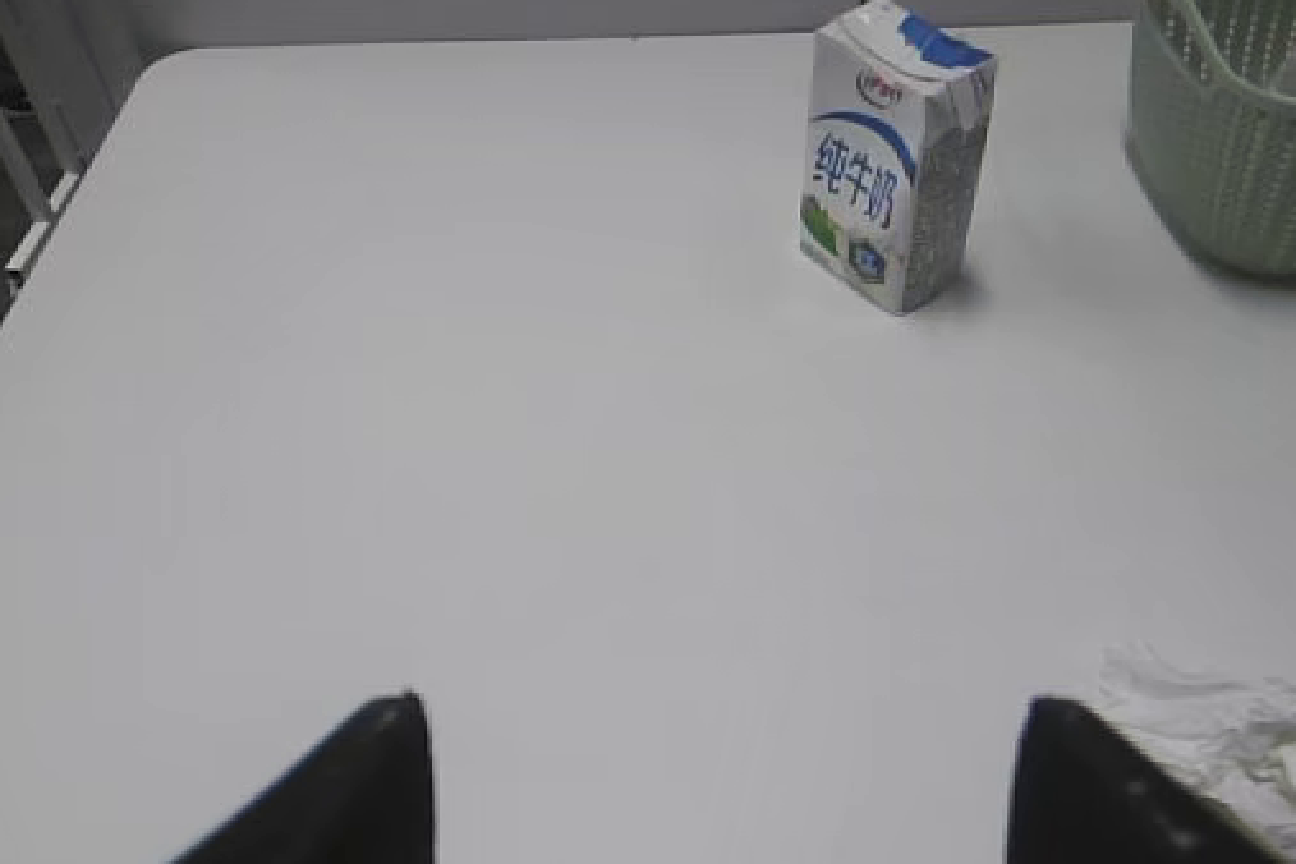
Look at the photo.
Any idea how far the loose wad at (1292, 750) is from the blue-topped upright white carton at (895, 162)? The real-world distance between the loose wad and the blue-topped upright white carton is approximately 244 millimeters.
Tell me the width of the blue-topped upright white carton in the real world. The blue-topped upright white carton measures 69 millimeters across.
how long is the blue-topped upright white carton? The true length of the blue-topped upright white carton, not its pixel size, is 114 millimeters.
